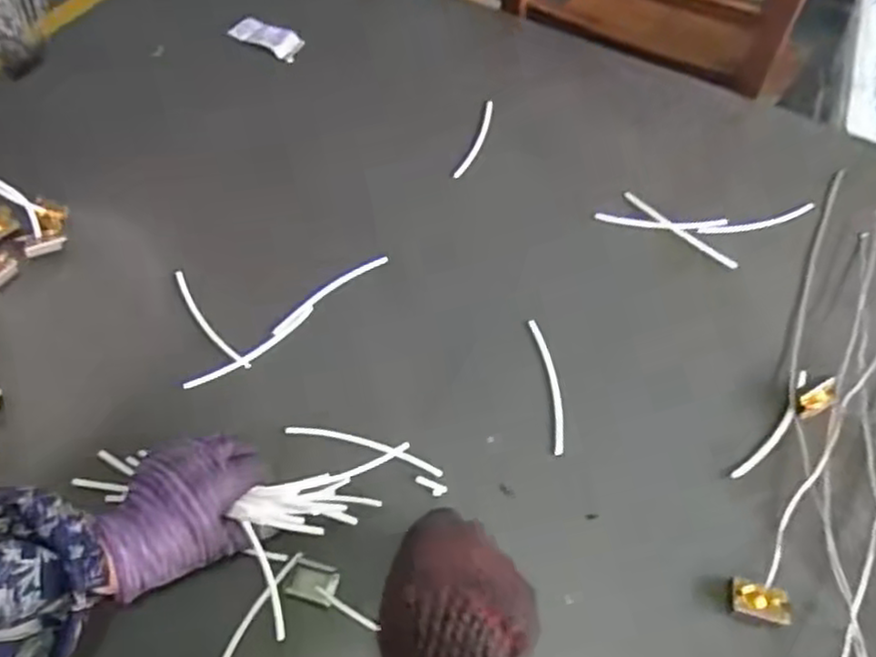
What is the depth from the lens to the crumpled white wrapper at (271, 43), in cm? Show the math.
Opposite edges: (237, 23), (300, 52)
Physical span across the view ≈ 8.5 cm
Span in the image = √((300 - 237)² + (52 - 23)²) = 69 px
Focal length ≈ 710 px
Distance = focal length × physical span / span in the image = 710 × 8.5 / 69 = 87.5 cm
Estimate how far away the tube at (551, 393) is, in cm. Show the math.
Opposite edges: (533, 319), (560, 456)
Physical span across the view ≈ 11.8 cm
Span in the image = √((560 - 533)² + (456 - 319)²) = 140 px
Distance = focal length × physical span / span in the image = 710 × 11.8 / 140 = 59.8 cm
